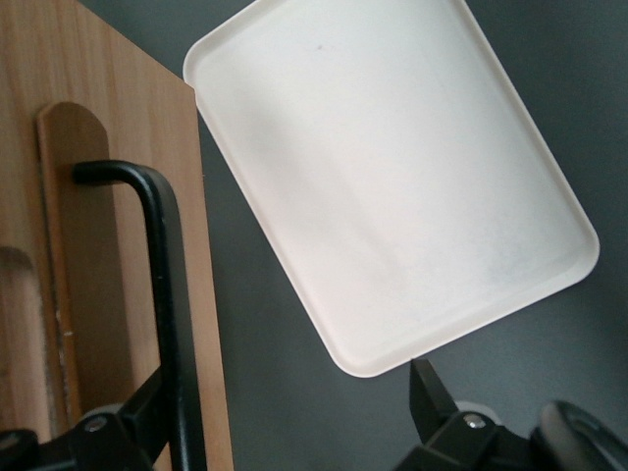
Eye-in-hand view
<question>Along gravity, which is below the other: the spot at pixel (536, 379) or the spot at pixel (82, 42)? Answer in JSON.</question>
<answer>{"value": "spot at pixel (536, 379)"}</answer>
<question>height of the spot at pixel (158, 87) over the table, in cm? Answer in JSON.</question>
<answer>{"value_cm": 20.2}</answer>
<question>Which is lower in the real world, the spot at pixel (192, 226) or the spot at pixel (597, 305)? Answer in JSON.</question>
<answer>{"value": "spot at pixel (597, 305)"}</answer>
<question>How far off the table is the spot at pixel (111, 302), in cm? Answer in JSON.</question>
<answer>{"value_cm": 25.5}</answer>
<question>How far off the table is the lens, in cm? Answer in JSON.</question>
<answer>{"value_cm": 38.2}</answer>
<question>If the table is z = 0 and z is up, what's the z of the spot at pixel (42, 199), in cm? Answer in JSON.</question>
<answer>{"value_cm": 27.5}</answer>
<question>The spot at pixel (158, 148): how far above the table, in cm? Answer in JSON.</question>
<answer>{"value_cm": 21.2}</answer>
